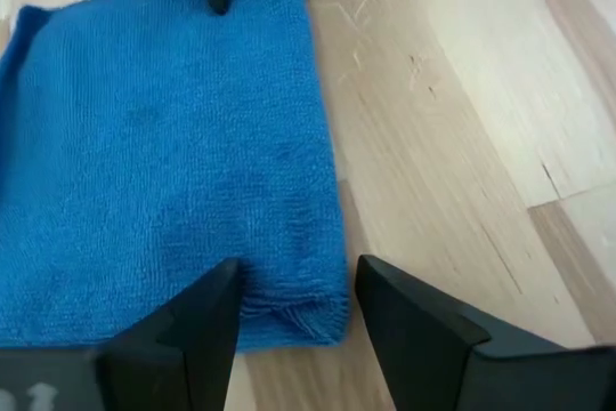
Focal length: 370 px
Q: pointing at the blue towel at (x=157, y=161): required horizontal and vertical move
Use a full sentence.
A: Before approaching the blue towel at (x=157, y=161), the arm must first move 2 in to the left and 1 in up.
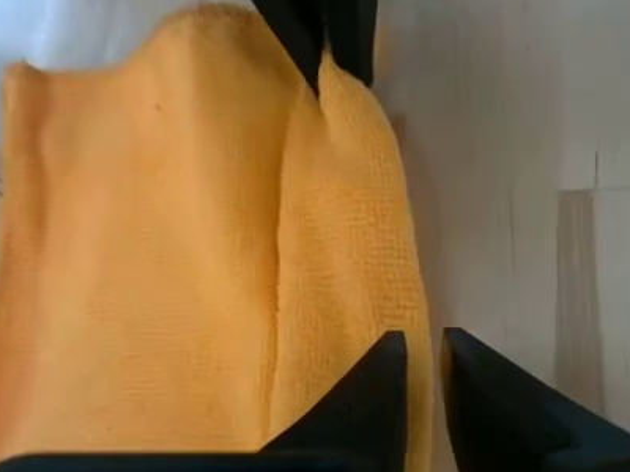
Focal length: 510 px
Q: pointing at the orange towel at (x=205, y=274): required horizontal and vertical move
Use a full sentence.
A: Before approaching the orange towel at (x=205, y=274), the arm must first move 2 in to the left and 0 in up.
